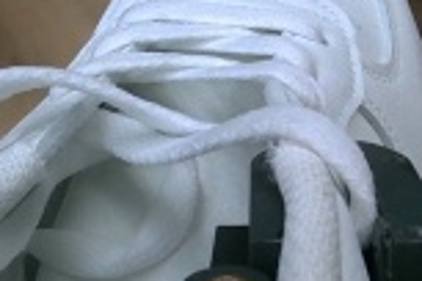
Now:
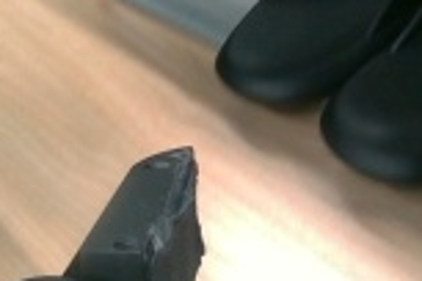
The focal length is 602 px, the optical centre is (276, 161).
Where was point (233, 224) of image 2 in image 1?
hidden
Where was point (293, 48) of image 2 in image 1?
out of view
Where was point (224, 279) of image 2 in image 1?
hidden
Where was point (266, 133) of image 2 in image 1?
hidden
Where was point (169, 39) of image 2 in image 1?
out of view
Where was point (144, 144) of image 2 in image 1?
out of view
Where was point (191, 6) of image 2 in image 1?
out of view
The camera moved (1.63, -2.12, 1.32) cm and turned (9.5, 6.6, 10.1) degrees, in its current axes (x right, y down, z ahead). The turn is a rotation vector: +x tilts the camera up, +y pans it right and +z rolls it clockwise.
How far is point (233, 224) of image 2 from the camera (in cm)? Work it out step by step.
Match in image 1: hidden, so can't triangulate
Depth ~ 31.3 cm
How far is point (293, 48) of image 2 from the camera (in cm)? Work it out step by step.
Match in image 1: out of view, so can't triangulate
Depth ~ 33.6 cm
